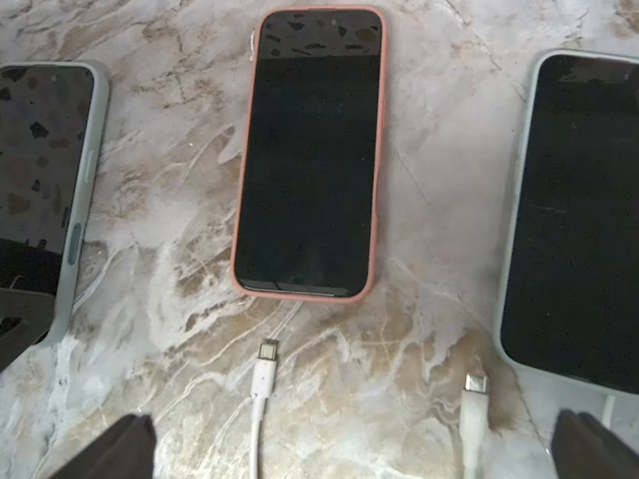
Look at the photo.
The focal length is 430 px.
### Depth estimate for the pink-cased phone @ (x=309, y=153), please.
~22.4 centimeters

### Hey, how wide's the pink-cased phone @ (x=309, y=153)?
~7.4 centimeters

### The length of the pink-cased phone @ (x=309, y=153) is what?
~14.9 centimeters

